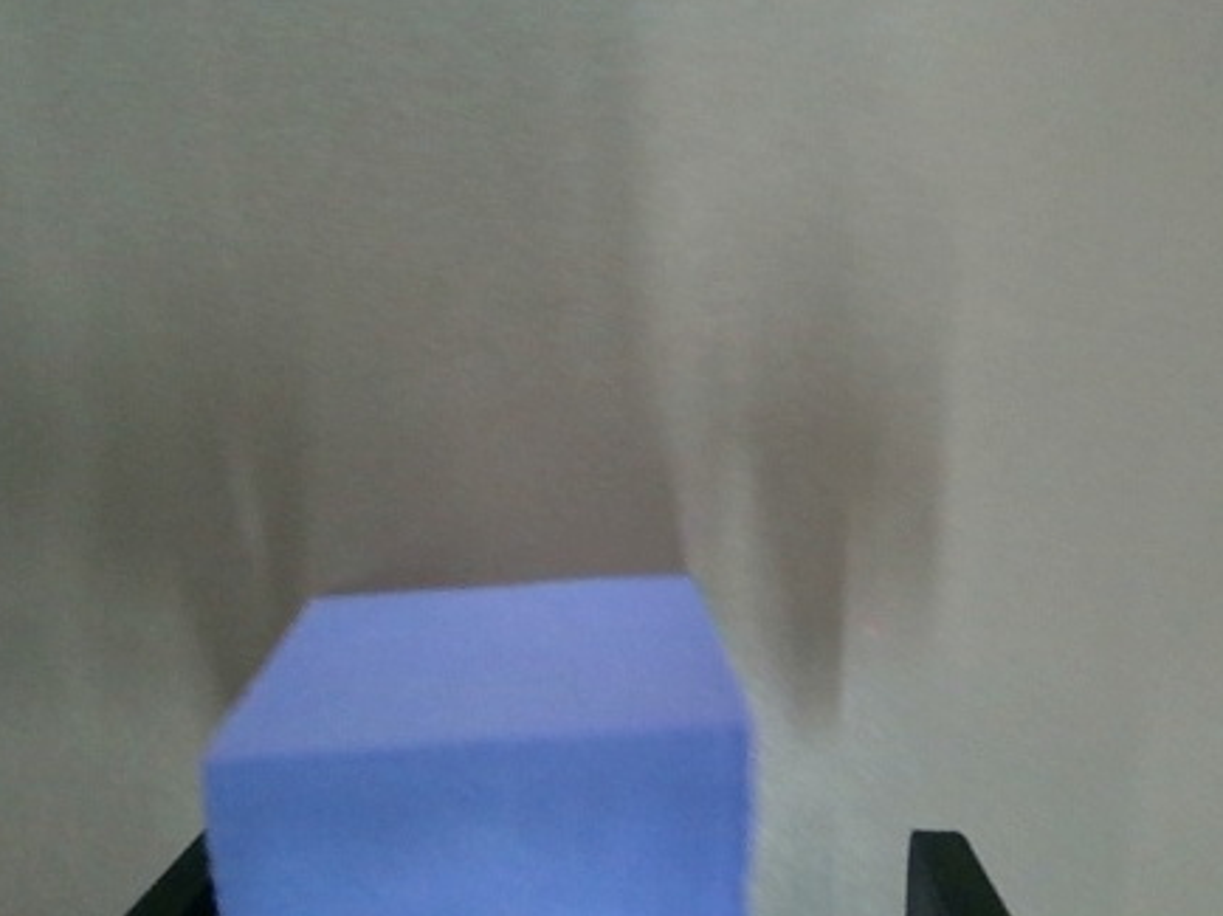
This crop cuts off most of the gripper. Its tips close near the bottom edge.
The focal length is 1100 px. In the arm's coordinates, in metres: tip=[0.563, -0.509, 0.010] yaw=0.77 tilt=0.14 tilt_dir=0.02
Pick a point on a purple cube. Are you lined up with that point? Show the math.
Purple cube: pixel (483, 877)
Where the gripper would land: (585, 892)
Offset right in the picture ≈ -0.012 m
Offset up in the picture ≈ 0.030 m
Picture right, in the arm's axes = (cos(yaw), sin(yaw)) = (cos(0.77), sin(0.77)) = (0.718, 0.696)
Picture up, in the arm's axes = (-sin(yaw), cos(yaw)) = (-0.696, 0.718)
Move = offset right × picture right + offset up × picture up = -0.012 × (0.718, 0.696) + 0.030 × (-0.696, 0.718) = (-0.029, 0.013) m
New position = tip + move = (0.563, -0.509) + (-0.029, 0.013) = (0.534, -0.496) m
Distance to move = √((-0.029)² + 0.013²) = 0.032 m
Lined up (within 0.02 m)? 0.032 ≥ 0.02, so no
